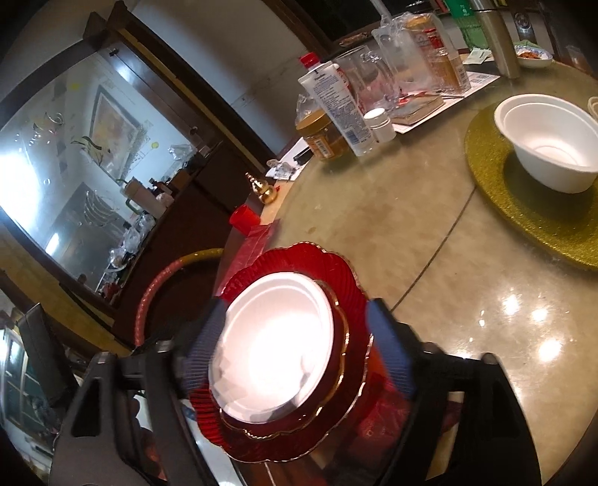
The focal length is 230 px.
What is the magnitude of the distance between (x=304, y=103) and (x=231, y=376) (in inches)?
26.86

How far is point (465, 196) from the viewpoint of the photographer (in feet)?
0.691

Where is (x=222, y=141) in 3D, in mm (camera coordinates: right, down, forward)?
(-485, -681, 1357)

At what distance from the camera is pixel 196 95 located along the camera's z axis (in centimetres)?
126.7

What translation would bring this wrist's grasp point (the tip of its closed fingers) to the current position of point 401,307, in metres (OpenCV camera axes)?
(0.099, 0.023, 0.067)

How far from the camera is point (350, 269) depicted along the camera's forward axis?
6.41 inches

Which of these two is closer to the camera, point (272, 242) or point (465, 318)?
point (465, 318)

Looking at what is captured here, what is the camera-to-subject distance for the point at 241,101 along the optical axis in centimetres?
155.5

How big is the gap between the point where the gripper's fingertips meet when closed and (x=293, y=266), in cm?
9.2

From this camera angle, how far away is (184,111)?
1198 mm

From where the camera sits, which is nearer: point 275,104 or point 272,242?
point 272,242

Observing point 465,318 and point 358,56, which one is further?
point 358,56

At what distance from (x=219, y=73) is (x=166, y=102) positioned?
20.03 inches

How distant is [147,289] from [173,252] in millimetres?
227

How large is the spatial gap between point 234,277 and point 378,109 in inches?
12.93

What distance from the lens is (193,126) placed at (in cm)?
128.9

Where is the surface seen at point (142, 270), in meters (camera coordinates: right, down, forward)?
(-0.696, 0.118, 0.876)

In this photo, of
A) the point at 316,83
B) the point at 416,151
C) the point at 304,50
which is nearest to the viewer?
the point at 316,83

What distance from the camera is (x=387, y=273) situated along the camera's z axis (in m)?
0.229

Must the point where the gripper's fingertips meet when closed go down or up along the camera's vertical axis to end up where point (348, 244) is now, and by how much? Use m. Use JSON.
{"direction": "up", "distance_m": 0.037}

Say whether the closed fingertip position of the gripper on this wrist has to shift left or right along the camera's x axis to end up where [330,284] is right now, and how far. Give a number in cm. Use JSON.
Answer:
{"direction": "right", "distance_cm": 2.6}

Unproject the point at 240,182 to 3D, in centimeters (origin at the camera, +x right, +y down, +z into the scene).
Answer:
(-35.7, -40.0, 143.2)

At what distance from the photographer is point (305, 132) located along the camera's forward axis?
354 mm

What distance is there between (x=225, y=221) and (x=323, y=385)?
4.053 ft

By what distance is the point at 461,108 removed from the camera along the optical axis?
0.288m

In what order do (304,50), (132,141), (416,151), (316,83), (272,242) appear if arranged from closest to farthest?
(316,83)
(416,151)
(272,242)
(132,141)
(304,50)

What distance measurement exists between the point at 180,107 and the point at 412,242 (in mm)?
1563
